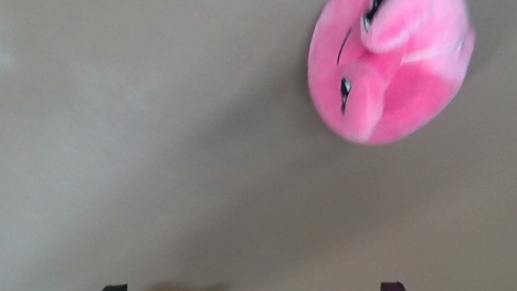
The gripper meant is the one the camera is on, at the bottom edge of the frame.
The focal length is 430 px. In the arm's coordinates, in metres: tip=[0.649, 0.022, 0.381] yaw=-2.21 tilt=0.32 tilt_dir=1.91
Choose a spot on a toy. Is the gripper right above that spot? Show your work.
Toy: pixel (392, 44)
Going straight down, the gripper lands at: (322, 87)
Error right in the picture ≈ 0.059 m
Error up in the picture ≈ 0.058 m
Picture right, in the arm's axes = (cos(yaw), sin(yaw)) = (cos(-2.21), sin(-2.21)) = (-0.597, -0.803)
Picture up, in the arm's axes = (-sin(yaw), cos(yaw)) = (0.803, -0.597)
Move = error right × picture right + error up × picture up = 0.059 × (-0.597, -0.803) + 0.058 × (0.803, -0.597) = (0.011, -0.082) m
New position = tip + move = (0.649, 0.022) + (0.011, -0.082) = (0.660, -0.060) m
Length of the move = √(0.011² + (-0.082)²) = 0.083 m
Lined up (within 0.02 m)? 0.083 ≥ 0.02, so no
